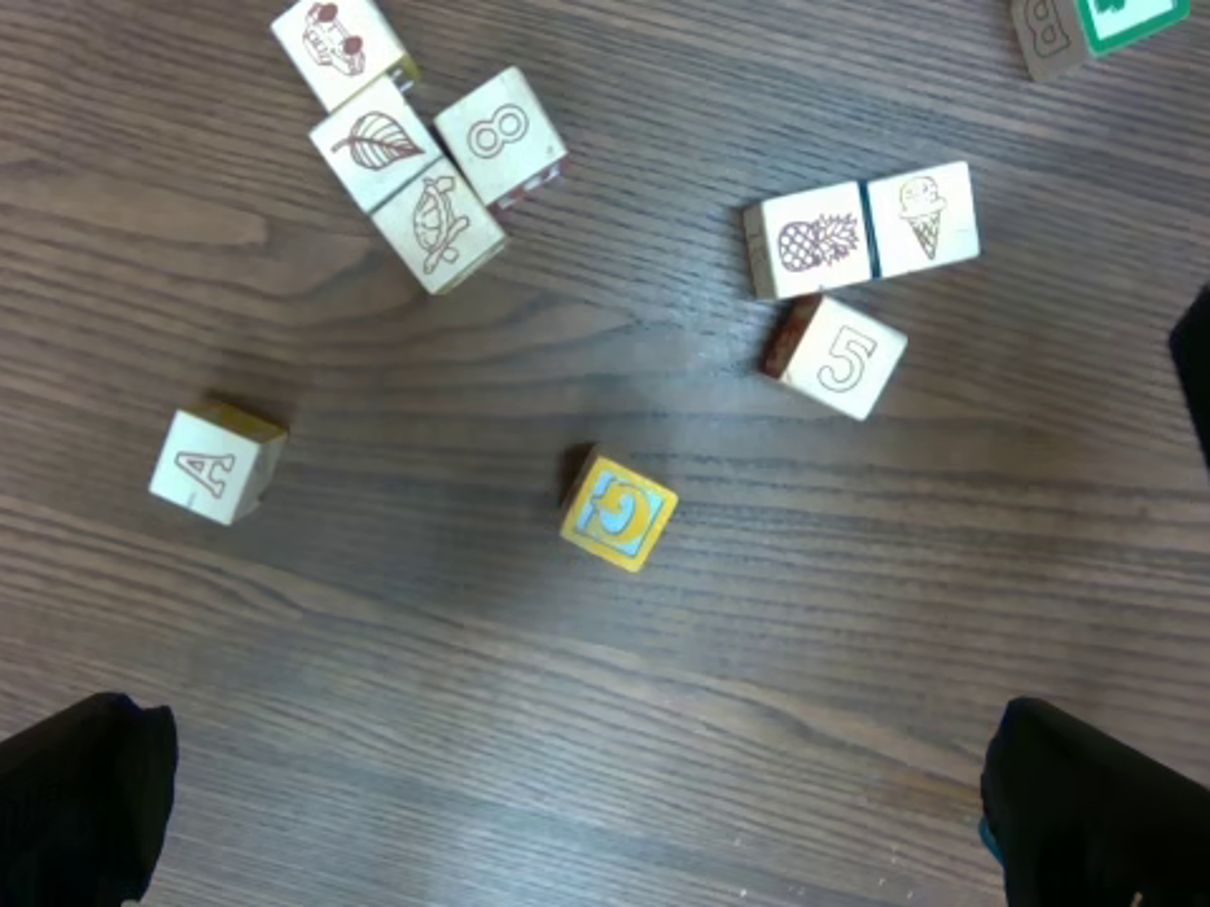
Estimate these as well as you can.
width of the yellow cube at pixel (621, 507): 3.2 centimetres
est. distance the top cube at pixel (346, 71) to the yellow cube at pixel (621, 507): 15.8 centimetres
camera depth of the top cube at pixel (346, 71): 24.4 centimetres
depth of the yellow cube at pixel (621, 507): 26.5 centimetres
